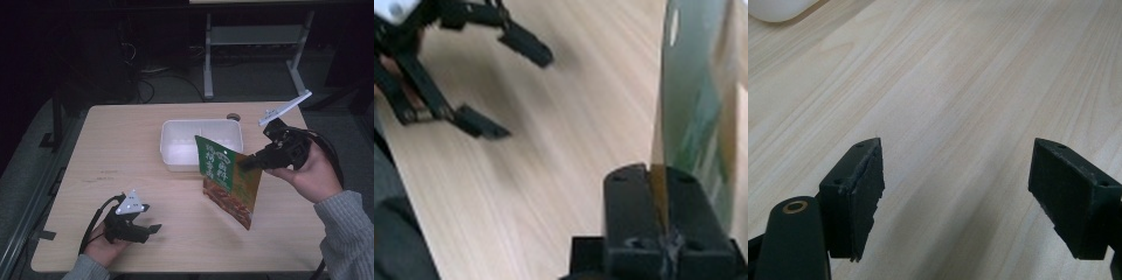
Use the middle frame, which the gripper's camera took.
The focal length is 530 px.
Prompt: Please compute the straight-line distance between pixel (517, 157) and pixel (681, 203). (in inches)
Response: Close to 12 in.

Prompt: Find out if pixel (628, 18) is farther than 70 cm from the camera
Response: no

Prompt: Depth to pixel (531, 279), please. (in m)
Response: 0.35 m, roughly.

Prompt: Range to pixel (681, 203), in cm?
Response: Estimated at 9 cm.

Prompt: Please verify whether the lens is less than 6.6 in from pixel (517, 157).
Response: no

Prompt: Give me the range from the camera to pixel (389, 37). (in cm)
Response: Approximately 34 cm.

